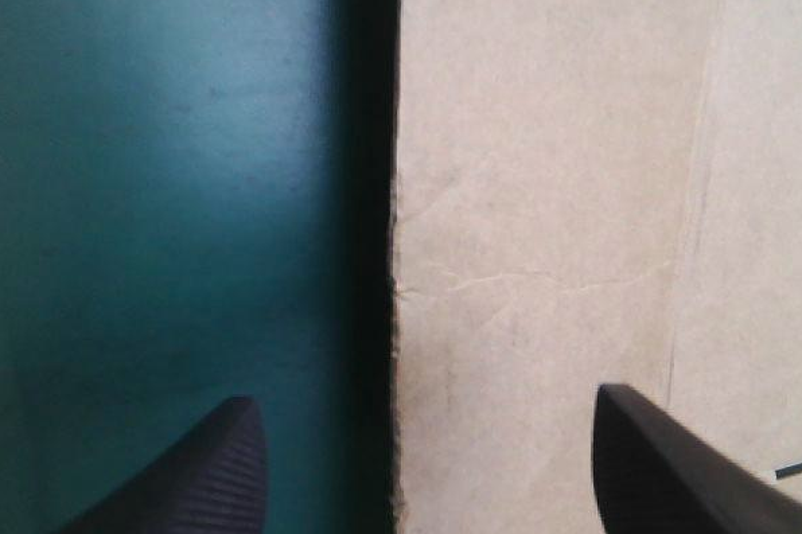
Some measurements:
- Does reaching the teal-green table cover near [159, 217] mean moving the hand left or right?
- Left.
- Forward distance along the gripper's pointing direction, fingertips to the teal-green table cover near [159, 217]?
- 3.0 centimeters.
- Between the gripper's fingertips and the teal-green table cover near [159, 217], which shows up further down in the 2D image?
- The gripper's fingertips.
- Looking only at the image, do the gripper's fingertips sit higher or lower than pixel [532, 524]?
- Higher.
